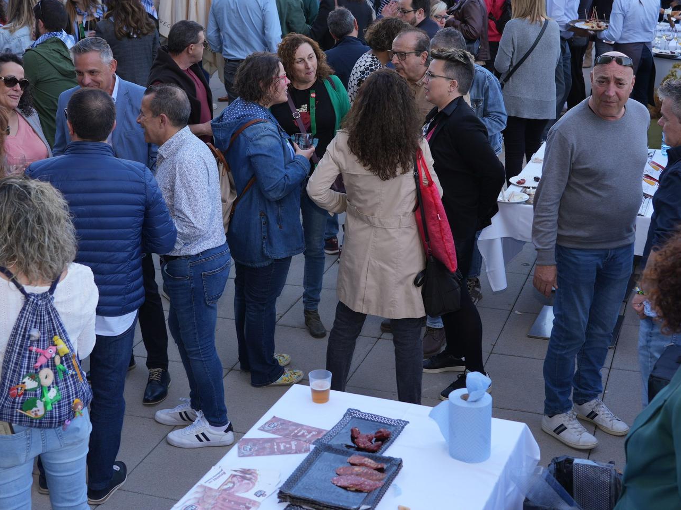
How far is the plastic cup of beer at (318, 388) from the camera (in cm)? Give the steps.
Opposite edges: (320, 369), (320, 403)
Actual span ≈ 11.6 cm
Span in pixels = 403 - 369 = 34 px
Focal length ≈ 900 px
Distance from the camera = focal length × actual span / span in pixels = 900 × 11.6 / 34 = 307.1 cm
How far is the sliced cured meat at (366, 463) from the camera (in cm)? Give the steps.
Opposite edges: (347, 458), (385, 466)
Actual span ≈ 11.4 cm
Span in pixels = √((385 - 347)² + (466 - 458)²) = 39 px
Distance from the camera = focal length × actual span / span in pixels = 900 × 11.4 / 39 = 263.1 cm
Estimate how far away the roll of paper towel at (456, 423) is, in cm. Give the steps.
Opposite edges: (468, 372), (468, 462)
Actual span ≈ 27.2 cm
Span in pixels = 462 - 372 = 90 px
Distance from the camera = focal length × actual span / span in pixels = 900 × 27.2 / 90 = 272.0 cm
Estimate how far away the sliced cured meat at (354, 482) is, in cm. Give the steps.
Opposite edges: (332, 478), (379, 488)
Actual span ≈ 13.7 cm
Span in pixels = √((379 - 332)² + (488 - 478)²) = 48 px
Distance from the camera = focal length × actual span / span in pixels = 900 × 13.7 / 48 = 256.9 cm
